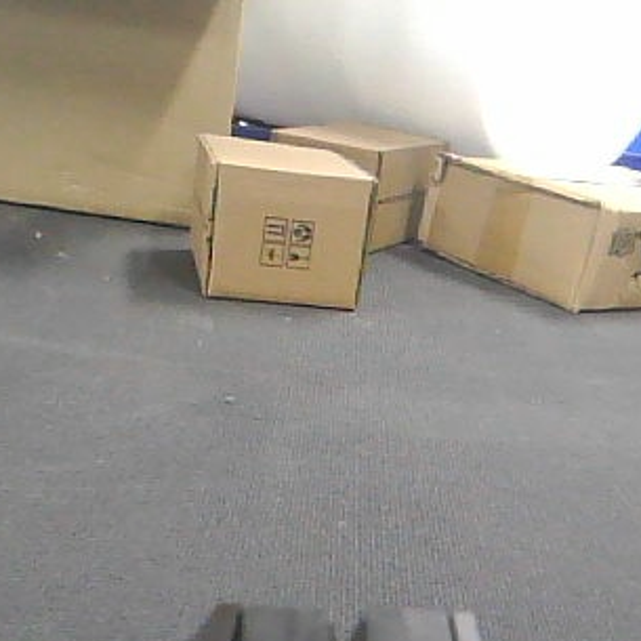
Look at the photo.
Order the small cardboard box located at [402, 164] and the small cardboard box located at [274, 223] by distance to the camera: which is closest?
The small cardboard box located at [274, 223].
